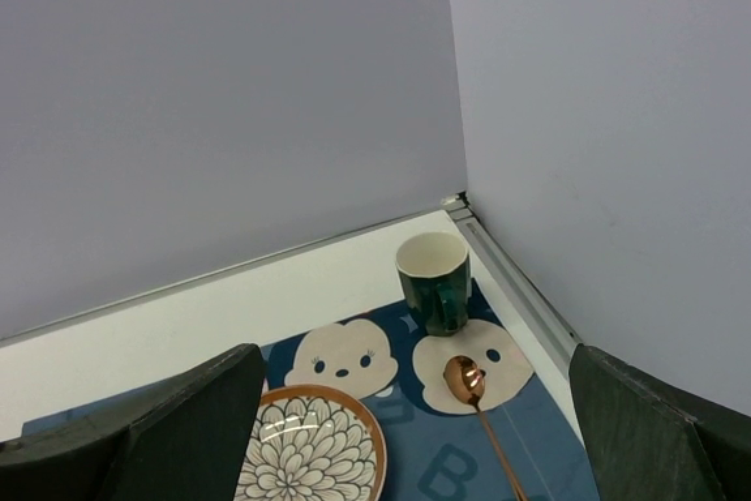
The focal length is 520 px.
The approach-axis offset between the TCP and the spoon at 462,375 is 21cm.
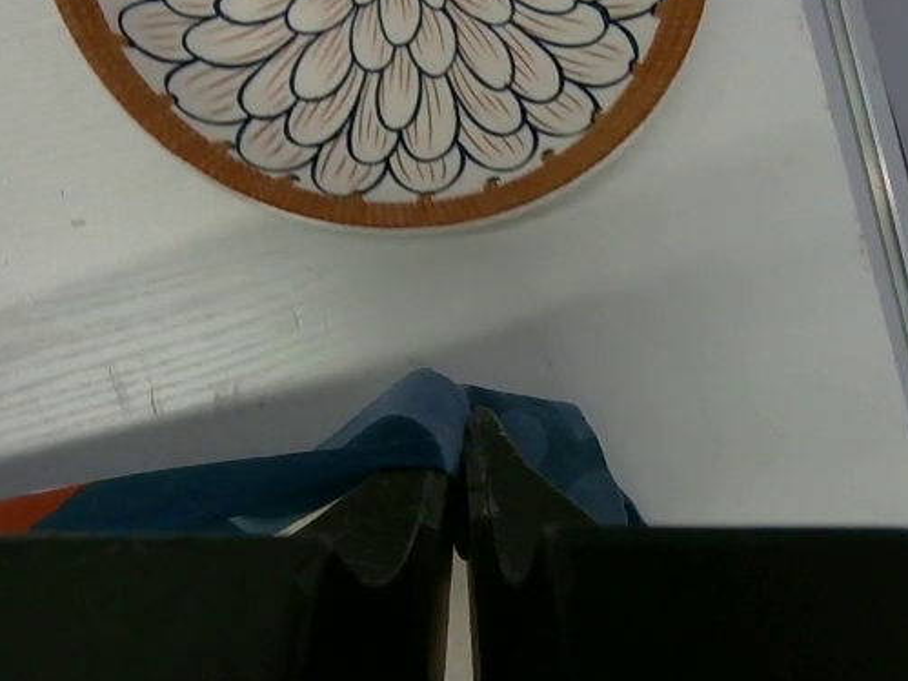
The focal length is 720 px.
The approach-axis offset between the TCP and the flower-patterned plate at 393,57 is 14cm.
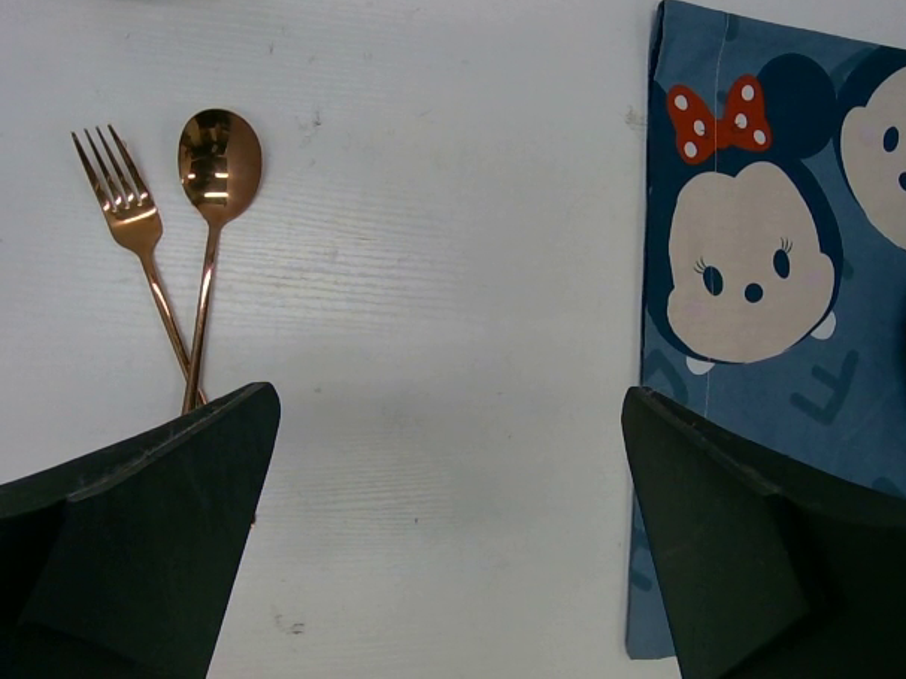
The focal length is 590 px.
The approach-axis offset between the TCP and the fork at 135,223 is 14cm.
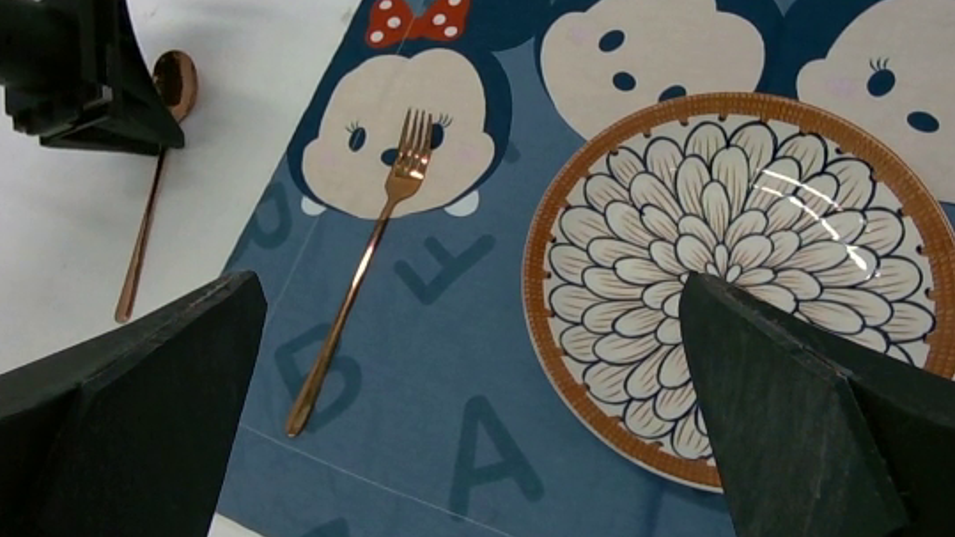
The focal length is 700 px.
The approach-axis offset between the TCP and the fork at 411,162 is 23cm.
